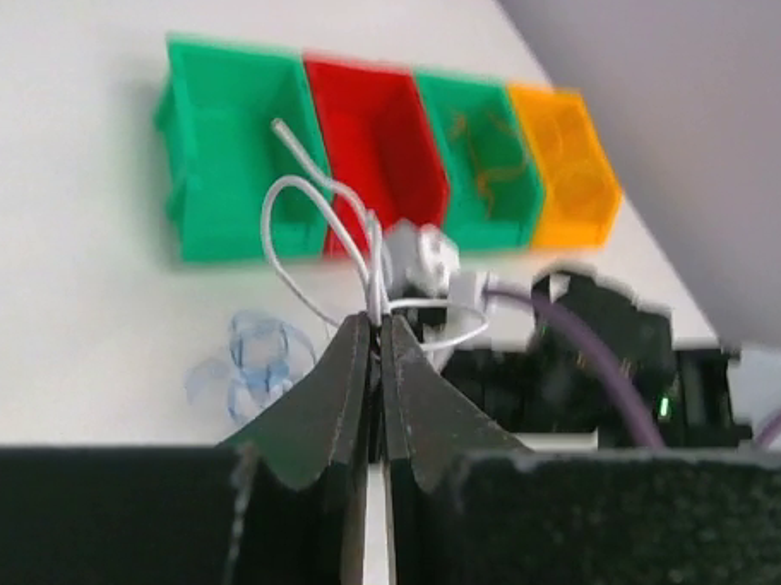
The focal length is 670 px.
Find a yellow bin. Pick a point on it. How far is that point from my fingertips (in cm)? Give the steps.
Where the fingertips would meet: pixel (375, 329), depth: about 14.9 cm
Yellow bin: pixel (581, 202), depth: about 76.0 cm
Forward = object depth - fingertip depth = 76.0 - 14.9 = 61.1 cm
Right of the fingertips: about 22.6 cm
Down from the fingertips: about -7.3 cm
Straight-line distance = sqrt(forward^2 + right^2 + down^2) = sqrt(61.1^2 + 22.6^2 + (-7.3)^2) = 65.6 cm
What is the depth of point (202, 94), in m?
0.606
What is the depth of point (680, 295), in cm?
85.3
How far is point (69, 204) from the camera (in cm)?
52.4
